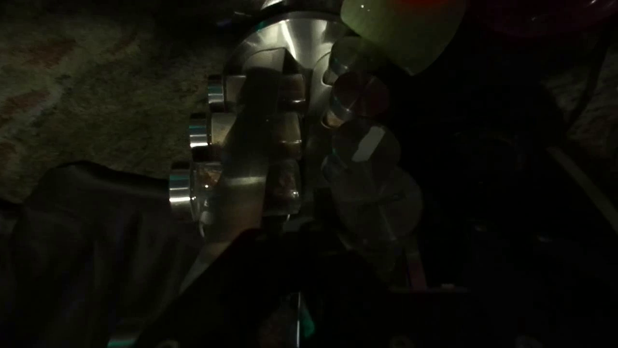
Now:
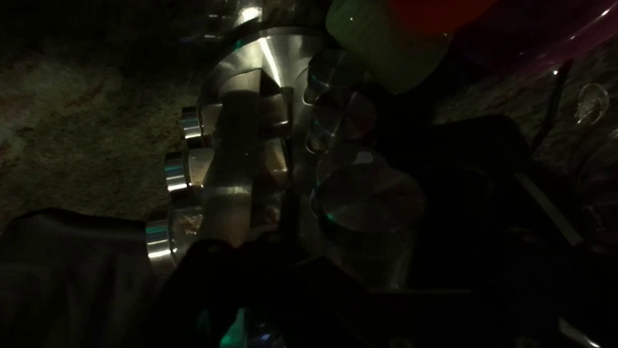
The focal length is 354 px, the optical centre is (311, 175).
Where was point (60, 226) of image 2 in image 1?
[90, 179]
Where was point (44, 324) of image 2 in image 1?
[71, 275]
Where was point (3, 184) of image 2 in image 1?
[41, 133]
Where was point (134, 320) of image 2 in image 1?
[155, 277]
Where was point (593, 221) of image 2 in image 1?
out of view
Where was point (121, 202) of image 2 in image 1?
[148, 159]
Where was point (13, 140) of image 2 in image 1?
[52, 87]
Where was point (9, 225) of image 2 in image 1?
[44, 176]
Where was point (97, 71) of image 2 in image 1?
[132, 18]
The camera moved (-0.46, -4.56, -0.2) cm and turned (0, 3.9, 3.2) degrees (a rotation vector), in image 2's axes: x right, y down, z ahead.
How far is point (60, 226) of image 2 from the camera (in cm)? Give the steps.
Same point in image 1: (90, 179)
Lens distortion: small
Corrected for the turn = (90, 179) rotated by (0, -3.9, -3.2) degrees = (56, 193)
Disparity in y = 193 − 226 = -33 px
Pixels from centre = 193 − 175 = 18 px
Depth = (focal length × move down − pixels from centre × move ahead) ÷ disparity = (354 × (-4.56) − 18 × (-0.2)) ÷ (-33) = (-1614.24 − (-3.6)) ÷ (-33) = -1610.64 ÷ (-33) = 48.8 cm
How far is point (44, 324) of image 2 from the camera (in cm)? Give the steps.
Same point in image 1: (71, 275)
Lens distortion: small
Corrected for the turn = (71, 275) rotated by (0, -3.9, -3.2) degrees = (40, 295)
Disparity in y = 295 − 324 = -29 px
Pixels from centre = 295 − 175 = 120 px
Depth = (focal length × move down − pixels from centre × move ahead) ÷ disparity = (354 × (-4.56) − 120 × (-0.2)) ÷ (-29) = (-1614.24 − (-24)) ÷ (-29) = -1590.24 ÷ (-29) = 54.8 cm
